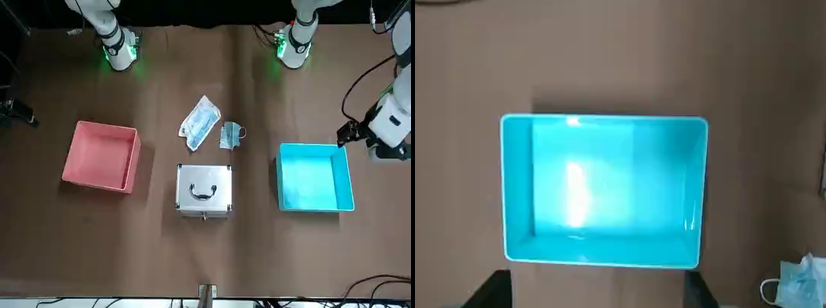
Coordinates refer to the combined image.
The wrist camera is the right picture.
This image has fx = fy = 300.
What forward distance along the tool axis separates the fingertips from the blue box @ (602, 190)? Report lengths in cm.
about 41.3 cm
